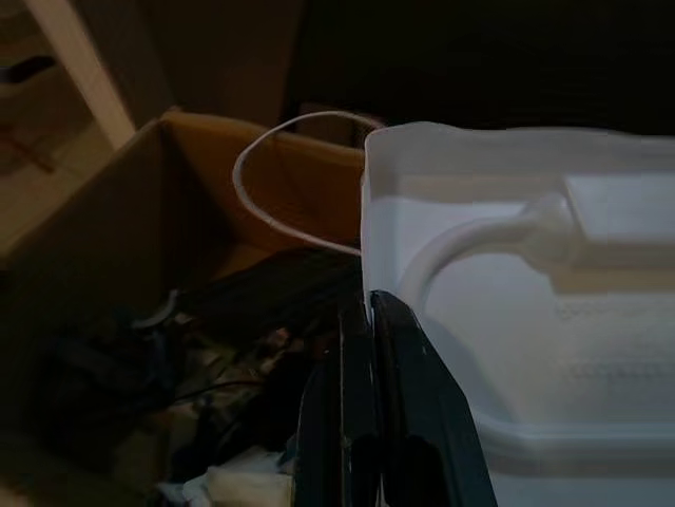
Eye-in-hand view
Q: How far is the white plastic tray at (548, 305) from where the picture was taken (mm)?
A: 124 mm
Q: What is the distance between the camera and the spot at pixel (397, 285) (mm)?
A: 123 mm
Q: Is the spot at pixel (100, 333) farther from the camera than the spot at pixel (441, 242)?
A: Yes
